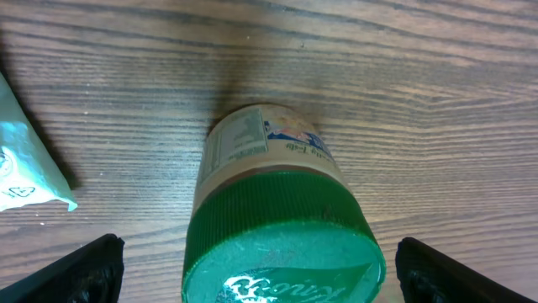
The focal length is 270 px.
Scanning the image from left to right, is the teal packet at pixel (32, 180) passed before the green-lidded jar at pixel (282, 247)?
yes
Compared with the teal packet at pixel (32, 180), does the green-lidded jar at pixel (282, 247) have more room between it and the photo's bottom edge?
no
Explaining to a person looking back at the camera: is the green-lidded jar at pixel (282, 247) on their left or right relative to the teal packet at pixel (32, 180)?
left
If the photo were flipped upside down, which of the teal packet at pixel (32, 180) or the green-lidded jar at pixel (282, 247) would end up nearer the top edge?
the green-lidded jar
